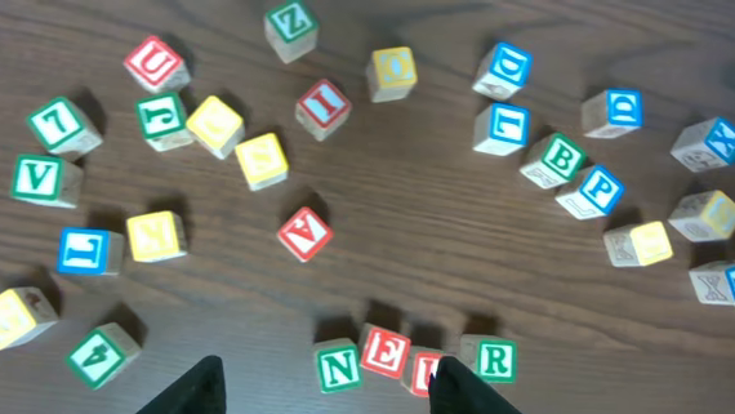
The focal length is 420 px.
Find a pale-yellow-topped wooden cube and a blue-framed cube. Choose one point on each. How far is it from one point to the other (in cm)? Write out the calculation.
Pale-yellow-topped wooden cube: pixel (214, 123), depth ≈ 29.8 cm
Blue-framed cube: pixel (92, 246), depth ≈ 28.1 cm
Gap across the image ≈ 11.8 cm
Depth gap = 29.8 - 28.1 = 1.7 cm
Straight-line distance = √(gap across the image² + depth gap²) = √(11.8² + 1.7²) = 11.9 cm
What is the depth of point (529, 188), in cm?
35.2
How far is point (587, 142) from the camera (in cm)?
36.3
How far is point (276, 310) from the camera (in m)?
0.320
